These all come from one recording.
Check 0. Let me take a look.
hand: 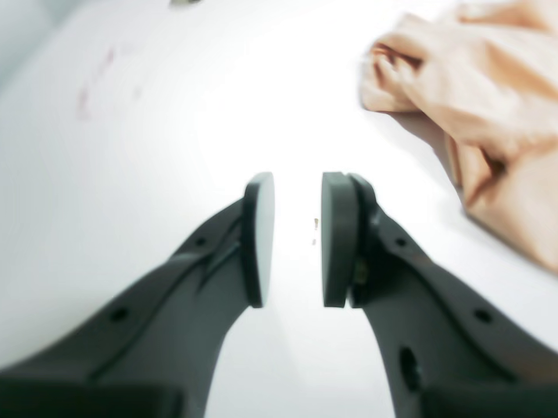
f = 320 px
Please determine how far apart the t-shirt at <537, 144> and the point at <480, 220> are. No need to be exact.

60 millimetres

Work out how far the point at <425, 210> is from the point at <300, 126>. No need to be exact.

141 millimetres

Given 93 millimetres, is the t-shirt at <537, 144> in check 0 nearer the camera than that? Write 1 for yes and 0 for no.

0

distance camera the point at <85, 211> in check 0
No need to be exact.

287 millimetres

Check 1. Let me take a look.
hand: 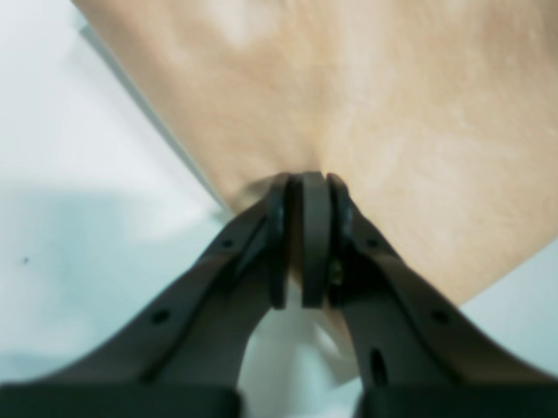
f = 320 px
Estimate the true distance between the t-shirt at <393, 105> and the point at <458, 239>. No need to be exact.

60 millimetres

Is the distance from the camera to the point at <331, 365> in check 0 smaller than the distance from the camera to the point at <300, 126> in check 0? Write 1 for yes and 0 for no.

1

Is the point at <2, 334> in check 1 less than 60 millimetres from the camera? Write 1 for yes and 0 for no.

0

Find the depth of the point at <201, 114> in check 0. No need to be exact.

339 millimetres

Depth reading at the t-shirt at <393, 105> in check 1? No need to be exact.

125 millimetres

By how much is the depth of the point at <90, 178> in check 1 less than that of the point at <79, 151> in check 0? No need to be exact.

213 millimetres

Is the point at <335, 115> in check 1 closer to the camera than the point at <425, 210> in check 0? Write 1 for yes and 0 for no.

1

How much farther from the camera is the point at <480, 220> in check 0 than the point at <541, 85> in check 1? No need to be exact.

73 millimetres

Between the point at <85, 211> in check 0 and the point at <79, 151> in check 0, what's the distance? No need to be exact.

84 millimetres

